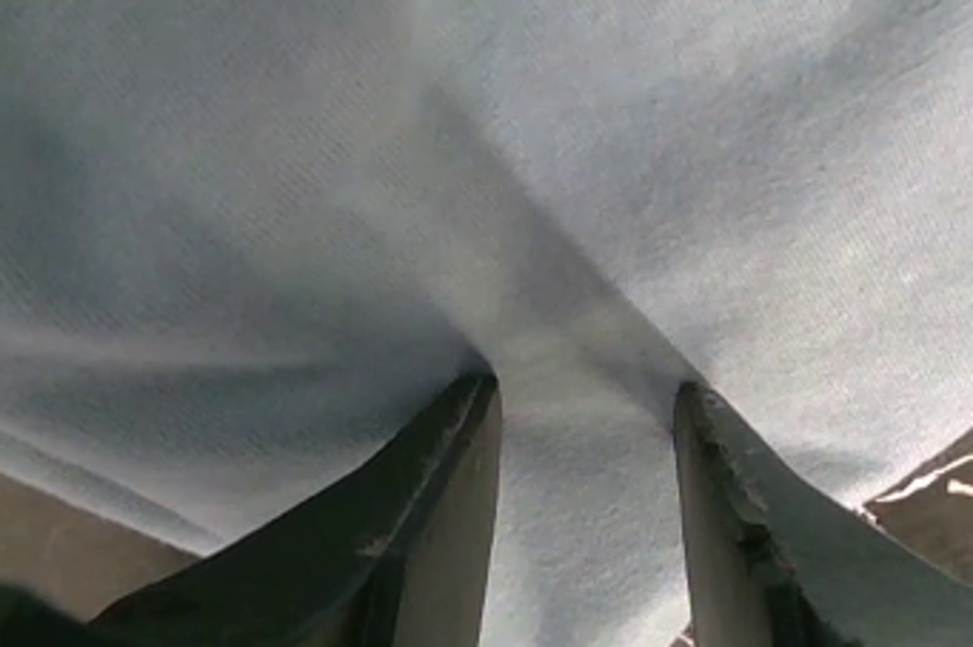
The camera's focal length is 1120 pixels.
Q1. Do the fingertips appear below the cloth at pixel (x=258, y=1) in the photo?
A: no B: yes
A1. B

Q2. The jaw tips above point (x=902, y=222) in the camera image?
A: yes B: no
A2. B

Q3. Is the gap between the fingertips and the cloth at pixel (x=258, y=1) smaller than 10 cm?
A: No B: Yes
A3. B

